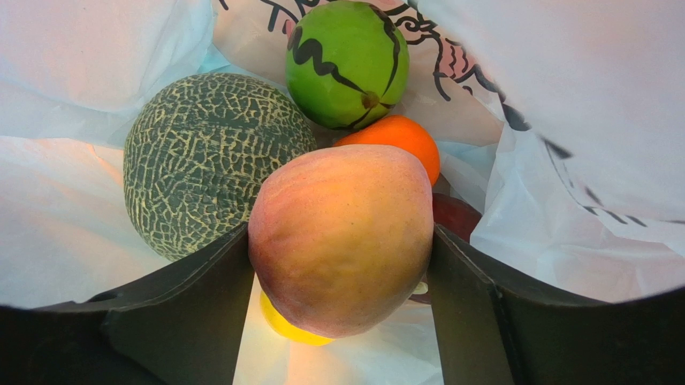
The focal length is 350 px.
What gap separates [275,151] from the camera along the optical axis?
6.99 inches

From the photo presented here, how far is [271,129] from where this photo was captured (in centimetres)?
18.0

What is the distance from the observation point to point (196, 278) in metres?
0.09

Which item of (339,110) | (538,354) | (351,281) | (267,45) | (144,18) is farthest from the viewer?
(267,45)

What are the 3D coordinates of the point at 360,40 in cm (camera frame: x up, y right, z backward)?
(8.5, 1.3, -19.3)

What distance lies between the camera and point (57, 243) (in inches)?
11.91

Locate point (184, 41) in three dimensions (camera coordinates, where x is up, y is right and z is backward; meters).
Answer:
(0.085, -0.087, -0.194)

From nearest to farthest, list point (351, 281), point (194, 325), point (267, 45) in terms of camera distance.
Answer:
point (194, 325) → point (351, 281) → point (267, 45)

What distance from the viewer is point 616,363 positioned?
0.155 ft

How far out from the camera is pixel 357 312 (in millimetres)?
113

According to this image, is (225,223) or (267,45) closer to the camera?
(225,223)

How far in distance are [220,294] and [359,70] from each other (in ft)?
0.47

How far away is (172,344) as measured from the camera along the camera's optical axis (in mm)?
76

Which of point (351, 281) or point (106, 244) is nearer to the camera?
point (351, 281)

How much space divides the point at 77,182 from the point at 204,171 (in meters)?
0.21

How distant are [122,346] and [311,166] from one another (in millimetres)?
75

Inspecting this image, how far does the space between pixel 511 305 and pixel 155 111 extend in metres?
0.18

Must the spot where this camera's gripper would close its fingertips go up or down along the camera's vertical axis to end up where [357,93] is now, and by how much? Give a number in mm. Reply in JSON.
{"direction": "up", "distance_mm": 74}

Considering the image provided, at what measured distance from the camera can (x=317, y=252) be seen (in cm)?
10.8

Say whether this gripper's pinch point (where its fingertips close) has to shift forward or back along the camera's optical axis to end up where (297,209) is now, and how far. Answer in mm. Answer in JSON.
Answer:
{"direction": "back", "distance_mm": 37}

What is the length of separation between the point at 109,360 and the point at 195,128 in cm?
13.1

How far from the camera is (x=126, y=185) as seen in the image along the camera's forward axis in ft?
0.60

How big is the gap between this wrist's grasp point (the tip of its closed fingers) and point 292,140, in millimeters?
62

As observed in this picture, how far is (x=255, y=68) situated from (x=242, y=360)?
244 mm

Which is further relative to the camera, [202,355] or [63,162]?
[63,162]

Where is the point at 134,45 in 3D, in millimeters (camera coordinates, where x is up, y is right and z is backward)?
(72, -100, -168)

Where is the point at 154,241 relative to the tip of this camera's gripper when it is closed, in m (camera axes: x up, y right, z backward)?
(-0.010, -0.096, -0.031)
